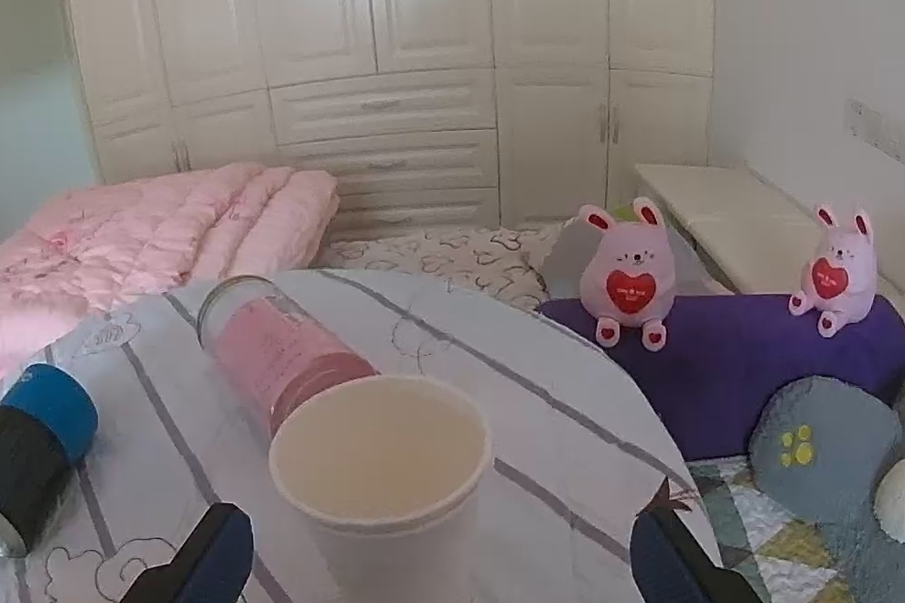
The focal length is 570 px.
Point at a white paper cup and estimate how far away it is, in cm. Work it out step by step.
Pixel: (385, 462)
Edges: (319, 550), (492, 452)
Size in pixels = sqrt((492 - 319)^2 + (550 - 452)^2) = 199 px
Actual size ≈ 6.1 cm
Depth = focal length * actual size / size in pixels = 570 * 6.1 / 199 = 17.5 cm
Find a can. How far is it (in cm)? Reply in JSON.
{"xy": [4, 487], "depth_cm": 22.8}
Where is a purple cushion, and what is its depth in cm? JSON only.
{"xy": [731, 350], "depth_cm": 61.8}
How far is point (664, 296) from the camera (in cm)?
60.6
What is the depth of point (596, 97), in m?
1.729
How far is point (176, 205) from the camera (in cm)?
124.9
